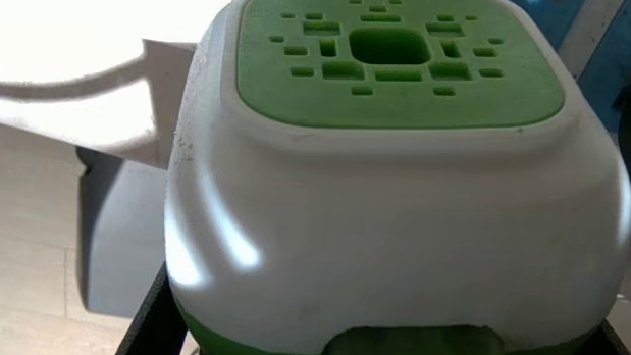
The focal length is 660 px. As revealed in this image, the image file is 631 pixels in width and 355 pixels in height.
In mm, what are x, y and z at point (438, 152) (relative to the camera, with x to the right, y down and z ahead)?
(13, -2, 70)

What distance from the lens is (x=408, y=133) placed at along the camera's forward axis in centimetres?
7.1

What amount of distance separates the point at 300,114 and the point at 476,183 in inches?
0.79

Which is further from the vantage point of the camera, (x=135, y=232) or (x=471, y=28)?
(x=135, y=232)

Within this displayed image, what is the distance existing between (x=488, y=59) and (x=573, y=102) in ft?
0.039

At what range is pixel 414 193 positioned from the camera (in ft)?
0.224

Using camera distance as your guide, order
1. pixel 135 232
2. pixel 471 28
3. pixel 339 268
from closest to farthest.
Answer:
pixel 339 268 < pixel 471 28 < pixel 135 232

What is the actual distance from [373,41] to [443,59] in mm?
10

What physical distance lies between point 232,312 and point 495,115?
0.036 metres

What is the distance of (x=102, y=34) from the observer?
176mm

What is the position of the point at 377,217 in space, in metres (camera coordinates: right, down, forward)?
(0.006, 0.004, 0.068)

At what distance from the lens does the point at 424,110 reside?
7.4 cm

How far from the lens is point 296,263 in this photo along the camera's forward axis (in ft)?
0.225

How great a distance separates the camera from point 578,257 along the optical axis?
7.3cm

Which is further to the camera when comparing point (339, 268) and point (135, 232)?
point (135, 232)

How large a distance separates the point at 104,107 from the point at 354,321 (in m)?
0.140

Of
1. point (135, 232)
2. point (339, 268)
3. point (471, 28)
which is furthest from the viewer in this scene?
point (135, 232)

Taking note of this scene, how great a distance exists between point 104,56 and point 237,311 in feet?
0.417

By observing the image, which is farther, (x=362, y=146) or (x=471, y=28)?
(x=471, y=28)

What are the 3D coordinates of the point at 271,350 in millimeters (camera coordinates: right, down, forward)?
(-5, 19, 73)

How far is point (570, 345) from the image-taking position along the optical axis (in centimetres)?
7.9

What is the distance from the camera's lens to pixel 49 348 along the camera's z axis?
1.428 meters

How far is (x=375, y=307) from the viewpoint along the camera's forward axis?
0.070m
